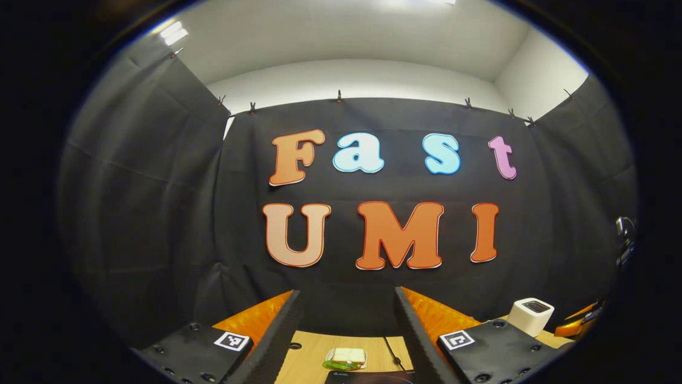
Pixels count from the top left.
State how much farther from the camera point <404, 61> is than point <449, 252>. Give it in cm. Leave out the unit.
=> 120.3
